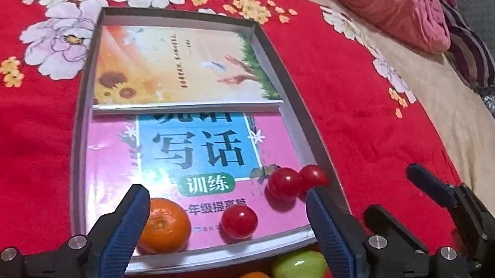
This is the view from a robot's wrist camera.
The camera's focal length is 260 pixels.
Tell me if the tomato @ (239, 223) would slide into a 1.6 cm opening without touching the sides.
a. No
b. Yes

a

how far away is the tomato @ (239, 223) from the camera in this shot
a. 18.7 cm
b. 37.6 cm

a

